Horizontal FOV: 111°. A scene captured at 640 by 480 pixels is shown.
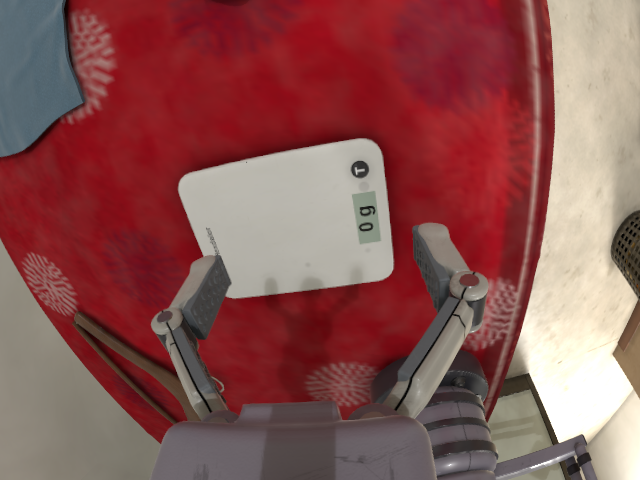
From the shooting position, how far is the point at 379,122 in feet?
1.022

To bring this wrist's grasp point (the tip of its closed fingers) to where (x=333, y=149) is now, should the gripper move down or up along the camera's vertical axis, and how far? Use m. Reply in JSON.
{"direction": "up", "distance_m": 0.096}

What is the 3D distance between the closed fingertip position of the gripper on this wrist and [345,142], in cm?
20.4

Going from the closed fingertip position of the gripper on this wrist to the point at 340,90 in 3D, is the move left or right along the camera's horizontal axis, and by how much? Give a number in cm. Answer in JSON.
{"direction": "right", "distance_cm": 2.2}

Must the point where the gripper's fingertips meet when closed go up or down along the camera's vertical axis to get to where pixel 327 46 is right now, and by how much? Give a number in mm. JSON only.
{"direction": "up", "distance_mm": 193}

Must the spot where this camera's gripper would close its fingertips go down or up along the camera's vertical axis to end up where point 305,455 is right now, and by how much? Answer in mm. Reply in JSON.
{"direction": "down", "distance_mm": 27}

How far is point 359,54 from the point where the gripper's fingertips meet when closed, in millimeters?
243

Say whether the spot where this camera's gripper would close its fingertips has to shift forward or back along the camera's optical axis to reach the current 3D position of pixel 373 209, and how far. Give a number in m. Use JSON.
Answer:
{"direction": "forward", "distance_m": 0.209}

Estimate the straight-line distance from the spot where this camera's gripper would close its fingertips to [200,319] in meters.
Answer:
0.049

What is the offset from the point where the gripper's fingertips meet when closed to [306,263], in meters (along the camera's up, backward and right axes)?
(-0.018, -0.246, -0.014)

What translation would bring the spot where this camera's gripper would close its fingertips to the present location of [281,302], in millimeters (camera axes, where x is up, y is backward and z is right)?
(-75, -307, -50)

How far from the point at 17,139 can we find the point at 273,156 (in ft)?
1.267

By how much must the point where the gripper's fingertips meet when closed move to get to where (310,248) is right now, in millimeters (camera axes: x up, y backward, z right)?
(0, -236, -9)

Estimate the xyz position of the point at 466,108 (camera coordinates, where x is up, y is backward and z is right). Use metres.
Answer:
(0.136, -0.299, 0.152)

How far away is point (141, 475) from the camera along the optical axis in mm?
1054

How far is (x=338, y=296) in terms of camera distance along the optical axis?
42.7 centimetres

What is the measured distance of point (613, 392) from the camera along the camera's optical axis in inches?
59.56

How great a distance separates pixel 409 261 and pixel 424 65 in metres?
0.229

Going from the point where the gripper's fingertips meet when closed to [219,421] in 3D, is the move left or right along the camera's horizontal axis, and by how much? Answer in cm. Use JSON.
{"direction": "left", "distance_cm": 2.1}

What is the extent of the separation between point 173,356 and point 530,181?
398 mm
